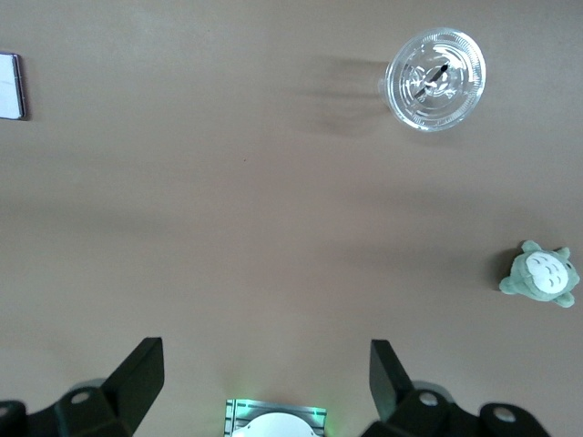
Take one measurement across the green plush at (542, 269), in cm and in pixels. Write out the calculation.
Actual span ~ 7.6 cm
Edge pixels: (535, 299), (547, 251)
Span in pixels = sqrt((547 - 535)**2 + (299 - 251)**2) = 49 px
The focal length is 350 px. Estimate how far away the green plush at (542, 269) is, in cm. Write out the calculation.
Distance from the camera = focal length * actual span / span in pixels = 350 * 7.6 / 49 = 54.3 cm
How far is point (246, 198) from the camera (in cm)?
54.7
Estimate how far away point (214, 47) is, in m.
0.48
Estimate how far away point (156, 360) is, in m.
0.14
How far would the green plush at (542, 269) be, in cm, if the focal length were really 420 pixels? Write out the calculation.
Distance from the camera = focal length * actual span / span in pixels = 420 * 7.6 / 49 = 65.1 cm
